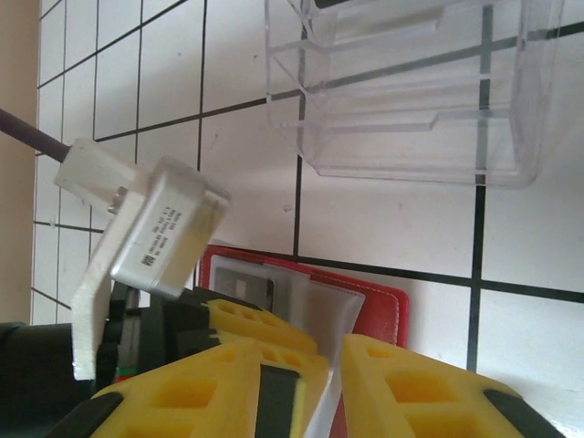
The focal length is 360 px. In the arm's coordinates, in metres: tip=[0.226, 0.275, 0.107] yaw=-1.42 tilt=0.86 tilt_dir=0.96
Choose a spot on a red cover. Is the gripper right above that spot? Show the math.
Red cover: pixel (381, 319)
Spot straight below the gripper: (433, 308)
Error right in the picture: about -0.024 m
Error up in the picture: about -0.006 m
Picture right, in the arm's axes = (cos(yaw), sin(yaw)) = (cos(-1.42), sin(-1.42)) = (0.150, -0.989)
Picture up, in the arm's axes = (-sin(yaw), cos(yaw)) = (0.989, 0.150)
Move = error right * picture right + error up * picture up = -0.024 * (0.150, -0.989) + (-0.006) * (0.989, 0.150) = (-0.010, 0.023) m
Goal = tip + move = (0.226, 0.275) + (-0.010, 0.023) = (0.216, 0.298) m
Distance to move = sqrt((-0.010)^2 + 0.023^2) = 0.025 m
Lined up (within 0.02 m)? 0.025 >= 0.02, so no
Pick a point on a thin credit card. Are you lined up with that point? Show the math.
Thin credit card: pixel (254, 289)
Spot straight below the gripper: (433, 308)
Error right in the picture: about -0.104 m
Error up in the picture: about 0.005 m
Picture right, in the arm's axes = (cos(yaw), sin(yaw)) = (cos(-1.42), sin(-1.42)) = (0.150, -0.989)
Picture up, in the arm's axes = (-sin(yaw), cos(yaw)) = (0.989, 0.150)
Move = error right * picture right + error up * picture up = -0.104 * (0.150, -0.989) + 0.005 * (0.989, 0.150) = (-0.011, 0.104) m
Goal = tip + move = (0.226, 0.275) + (-0.011, 0.104) = (0.215, 0.379) m
Distance to move = sqrt((-0.011)^2 + 0.104^2) = 0.105 m
Lined up (within 0.02 m)? 0.105 >= 0.02, so no
